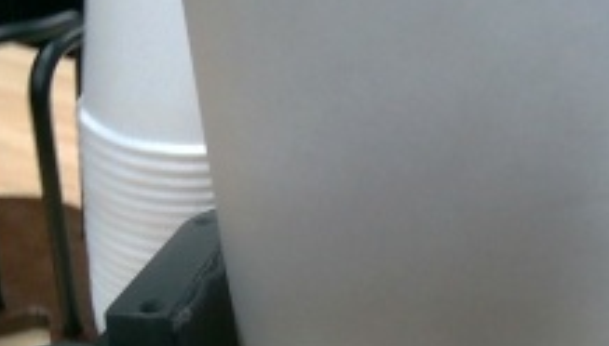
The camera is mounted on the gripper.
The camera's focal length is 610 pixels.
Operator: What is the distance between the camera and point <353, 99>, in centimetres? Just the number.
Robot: 5.2
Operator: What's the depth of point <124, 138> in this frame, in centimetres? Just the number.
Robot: 21.4
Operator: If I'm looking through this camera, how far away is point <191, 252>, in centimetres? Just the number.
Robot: 8.6
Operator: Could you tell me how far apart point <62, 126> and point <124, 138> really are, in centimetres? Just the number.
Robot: 28.2
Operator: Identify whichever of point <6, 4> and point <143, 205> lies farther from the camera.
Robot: point <6, 4>
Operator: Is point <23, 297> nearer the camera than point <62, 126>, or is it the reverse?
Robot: point <23, 297>
